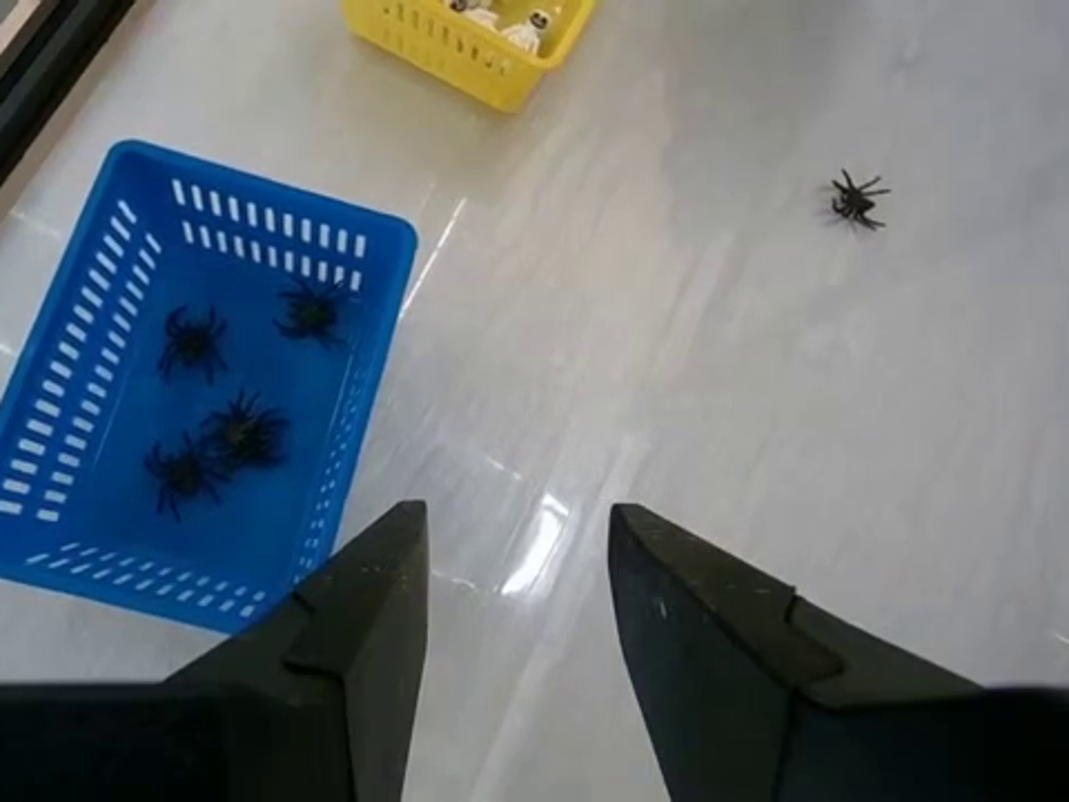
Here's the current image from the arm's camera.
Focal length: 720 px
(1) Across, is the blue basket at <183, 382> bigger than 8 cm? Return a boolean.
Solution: true
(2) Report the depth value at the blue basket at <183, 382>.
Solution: approx. 292 mm
